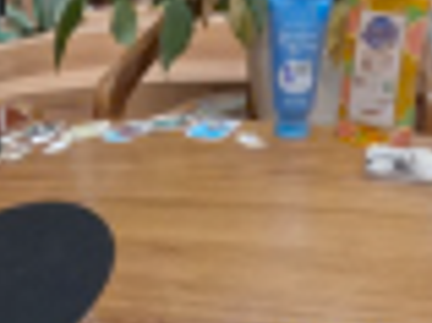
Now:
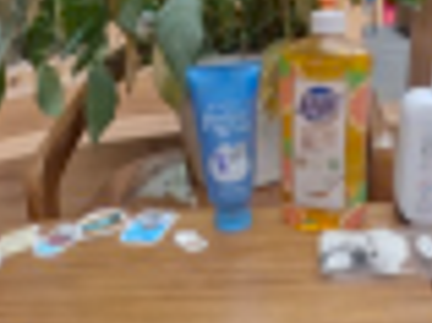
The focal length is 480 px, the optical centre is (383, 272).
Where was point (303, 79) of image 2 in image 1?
[368, 10]
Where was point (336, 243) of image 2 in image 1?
[381, 153]
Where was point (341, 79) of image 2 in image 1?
[402, 13]
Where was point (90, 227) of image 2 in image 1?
[158, 124]
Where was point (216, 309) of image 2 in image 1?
[266, 188]
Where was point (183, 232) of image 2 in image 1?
[244, 134]
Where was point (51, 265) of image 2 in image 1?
[119, 147]
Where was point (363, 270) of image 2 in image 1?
[403, 176]
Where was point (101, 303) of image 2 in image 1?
[163, 176]
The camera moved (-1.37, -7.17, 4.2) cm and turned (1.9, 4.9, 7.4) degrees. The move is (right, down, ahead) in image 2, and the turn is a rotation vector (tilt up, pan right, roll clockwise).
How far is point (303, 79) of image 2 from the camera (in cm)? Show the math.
In image 1: (368, 10)
Lens distortion: too large to triangulate
Depth by eye ~ 37.6 cm
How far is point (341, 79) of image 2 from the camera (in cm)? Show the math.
In image 1: (402, 13)
Lens distortion: too large to triangulate
Depth by eye ~ 37.7 cm
